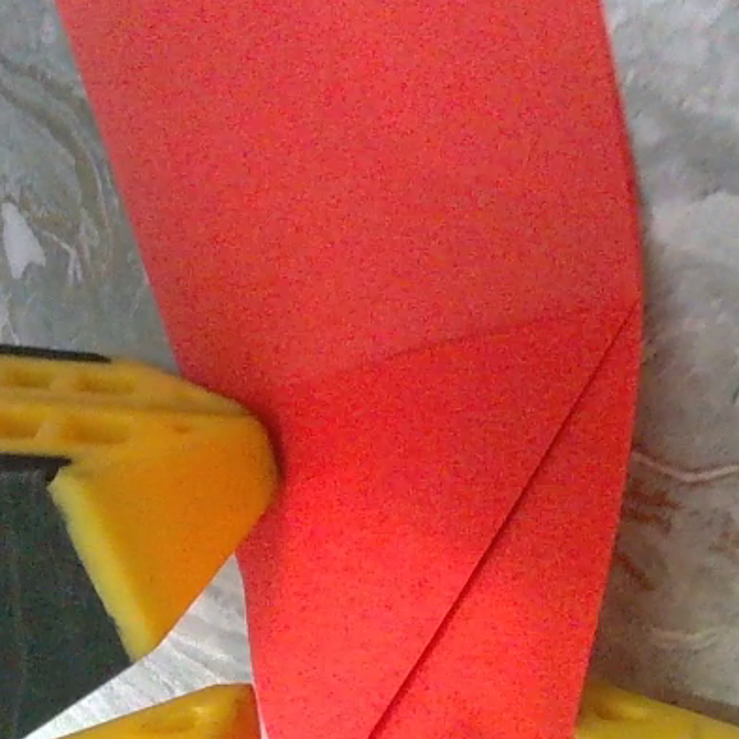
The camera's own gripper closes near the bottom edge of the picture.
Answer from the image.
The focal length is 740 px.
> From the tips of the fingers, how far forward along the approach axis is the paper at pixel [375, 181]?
approximately 3.7 cm
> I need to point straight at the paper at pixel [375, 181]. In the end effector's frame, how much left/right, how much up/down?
0.3 cm to the left, 6.1 cm up
